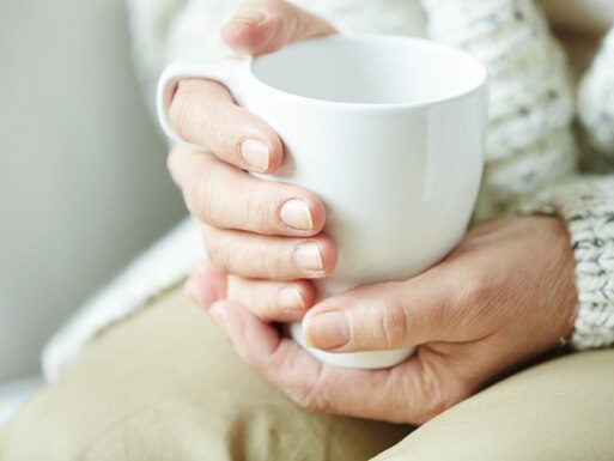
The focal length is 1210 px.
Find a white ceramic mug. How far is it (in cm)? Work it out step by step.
Position in the image: (368, 150)
Endpoints: (301, 42), (437, 260)
Size in pixels = √((437 - 301)² + (260 - 42)²) = 257 px
Actual size ≈ 9.8 cm
Distance = focal length × actual size / size in pixels = 1210 × 9.8 / 257 = 46.1 cm
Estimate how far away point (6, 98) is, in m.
0.63
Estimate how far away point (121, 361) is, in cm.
56.3
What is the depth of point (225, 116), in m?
0.48
